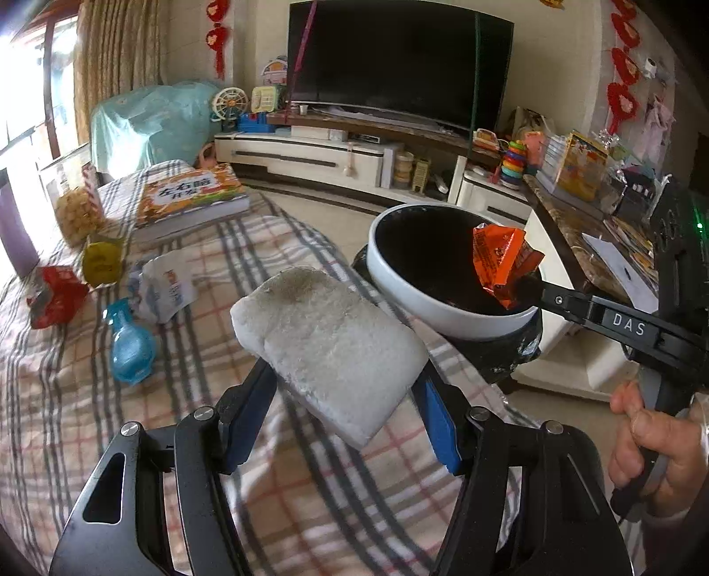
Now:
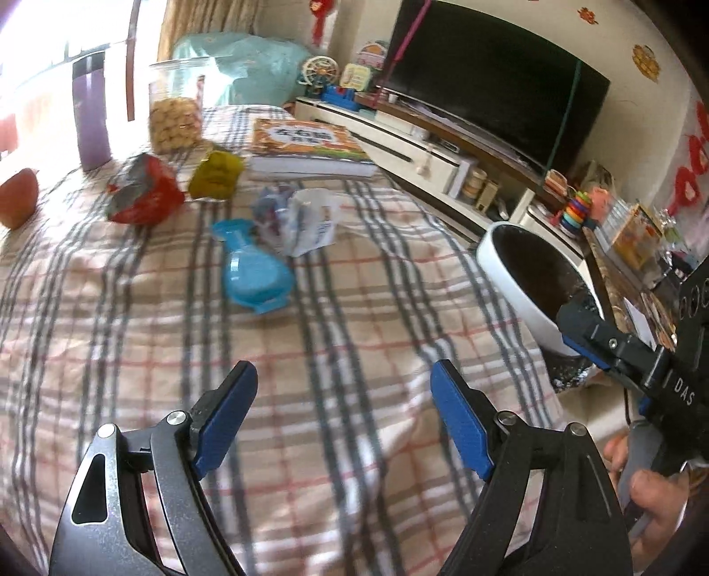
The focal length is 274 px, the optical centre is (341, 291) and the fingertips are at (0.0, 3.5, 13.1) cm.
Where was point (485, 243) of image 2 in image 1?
[369, 239]
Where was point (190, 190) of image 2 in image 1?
[88, 281]
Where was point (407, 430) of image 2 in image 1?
[265, 474]
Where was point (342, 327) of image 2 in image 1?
[202, 381]
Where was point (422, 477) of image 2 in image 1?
[297, 517]
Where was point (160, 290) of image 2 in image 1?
[76, 379]
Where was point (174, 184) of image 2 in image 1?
[75, 281]
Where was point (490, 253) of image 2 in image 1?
[372, 250]
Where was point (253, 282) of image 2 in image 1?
[124, 359]
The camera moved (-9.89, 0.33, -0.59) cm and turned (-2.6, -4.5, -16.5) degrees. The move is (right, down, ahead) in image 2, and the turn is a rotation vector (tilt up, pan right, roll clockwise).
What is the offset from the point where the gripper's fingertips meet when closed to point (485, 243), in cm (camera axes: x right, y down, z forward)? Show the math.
Match in image 1: (369, 239)
Lens distortion: too large to triangulate
Depth ≈ 28.0 cm
Right of the camera ≈ 16.5 cm
Down from the camera ≈ -5.6 cm
Offset = (right, down, depth) - fingertips = (16.5, -5.6, 28.0) - (0.0, 3.5, 13.1) = (16.5, -9.1, 14.9) cm
Would closing now pinch that exact spot? no
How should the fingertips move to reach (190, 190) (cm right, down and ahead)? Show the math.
Match in image 1: (88, 281)
Lens distortion: too large to triangulate
Depth ≈ 23.1 cm
Right of the camera ≈ -15.1 cm
Down from the camera ≈ -10.1 cm
Offset = (right, down, depth) - fingertips = (-15.1, -10.1, 23.1) - (0.0, 3.5, 13.1) = (-15.1, -13.6, 10.0) cm
Would closing now pinch that exact spot? no
